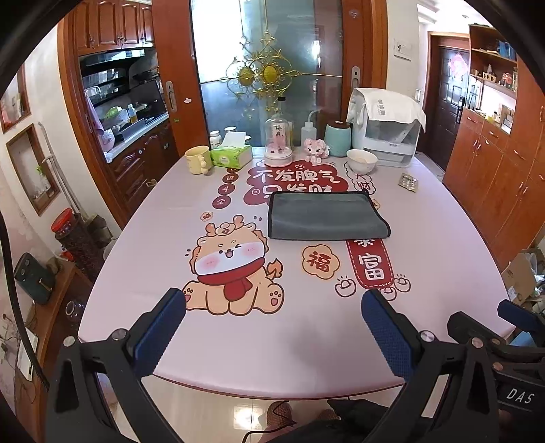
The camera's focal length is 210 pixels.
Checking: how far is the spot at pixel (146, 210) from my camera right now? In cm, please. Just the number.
60.9
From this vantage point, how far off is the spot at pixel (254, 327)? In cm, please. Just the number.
34.3
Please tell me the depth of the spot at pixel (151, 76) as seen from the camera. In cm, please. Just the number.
156.8
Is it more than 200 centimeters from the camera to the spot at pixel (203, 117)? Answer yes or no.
no
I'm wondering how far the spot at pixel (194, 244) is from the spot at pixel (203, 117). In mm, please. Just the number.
634
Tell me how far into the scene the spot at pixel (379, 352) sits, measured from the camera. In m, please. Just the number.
0.285
